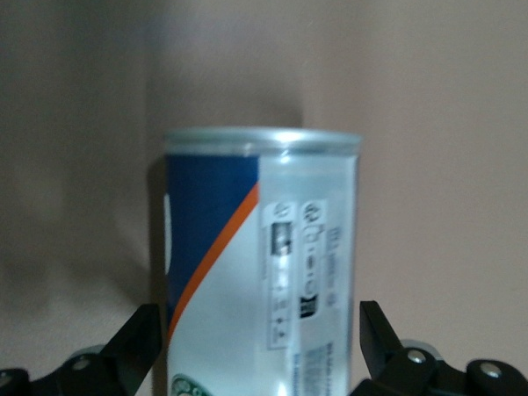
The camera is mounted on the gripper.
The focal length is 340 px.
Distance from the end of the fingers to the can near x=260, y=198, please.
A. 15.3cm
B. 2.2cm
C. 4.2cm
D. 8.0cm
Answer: D.
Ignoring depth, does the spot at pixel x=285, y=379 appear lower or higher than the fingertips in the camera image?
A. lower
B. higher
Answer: A.
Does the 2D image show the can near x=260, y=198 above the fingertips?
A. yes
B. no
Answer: A.
